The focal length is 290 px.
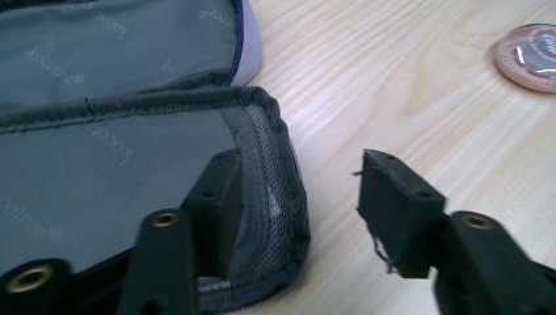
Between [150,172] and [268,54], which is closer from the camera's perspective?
[150,172]

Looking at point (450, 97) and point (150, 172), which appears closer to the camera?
point (150, 172)

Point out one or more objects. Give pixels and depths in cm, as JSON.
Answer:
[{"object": "open pencil case", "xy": [118, 131], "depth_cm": 14.7}]

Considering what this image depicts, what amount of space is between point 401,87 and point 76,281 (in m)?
0.186

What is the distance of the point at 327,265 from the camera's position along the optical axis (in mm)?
135

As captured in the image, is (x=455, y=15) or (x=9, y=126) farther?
(x=455, y=15)

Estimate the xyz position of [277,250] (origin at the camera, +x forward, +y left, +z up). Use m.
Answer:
(0.128, 0.000, -0.041)

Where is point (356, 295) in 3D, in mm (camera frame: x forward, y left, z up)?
(128, -35, -62)

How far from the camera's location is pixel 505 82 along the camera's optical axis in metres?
0.177

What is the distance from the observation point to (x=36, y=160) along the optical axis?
142 mm

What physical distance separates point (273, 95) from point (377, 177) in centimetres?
11.1

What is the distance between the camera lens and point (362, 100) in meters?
0.179

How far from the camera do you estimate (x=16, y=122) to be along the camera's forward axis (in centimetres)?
15.0

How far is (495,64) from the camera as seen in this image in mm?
184

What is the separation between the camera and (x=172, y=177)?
13.1 cm

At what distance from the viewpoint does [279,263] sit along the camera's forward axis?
0.127m

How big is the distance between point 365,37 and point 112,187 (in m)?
0.189

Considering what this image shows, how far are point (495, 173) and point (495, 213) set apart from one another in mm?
22
